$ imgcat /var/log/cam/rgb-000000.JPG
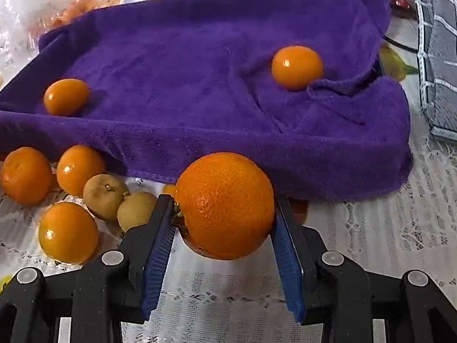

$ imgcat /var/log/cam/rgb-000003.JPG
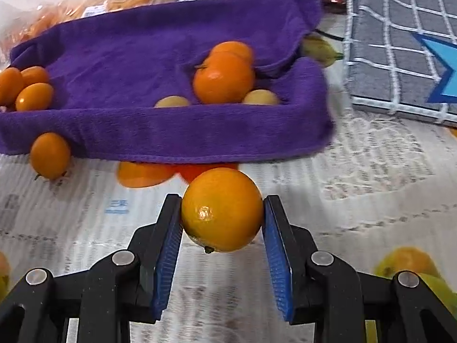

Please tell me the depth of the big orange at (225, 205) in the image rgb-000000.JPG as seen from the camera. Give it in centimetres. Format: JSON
{"value_cm": 10.1}

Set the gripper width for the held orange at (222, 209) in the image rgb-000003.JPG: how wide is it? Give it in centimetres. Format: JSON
{"value_cm": 3.2}

